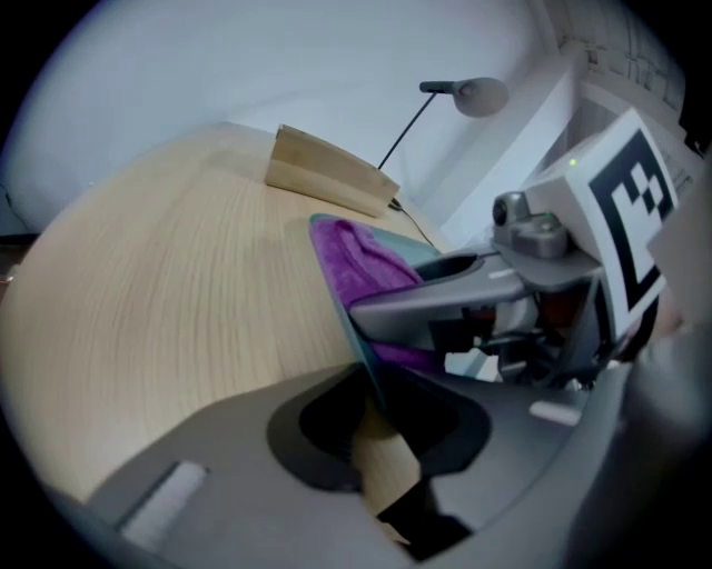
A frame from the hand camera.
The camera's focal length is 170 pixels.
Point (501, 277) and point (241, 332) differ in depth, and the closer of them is point (501, 277).
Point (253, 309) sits ten centimetres from the camera.
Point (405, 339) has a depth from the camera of nine centimetres.
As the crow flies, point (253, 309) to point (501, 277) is fourteen centimetres.
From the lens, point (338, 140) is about sixty-five centimetres away.
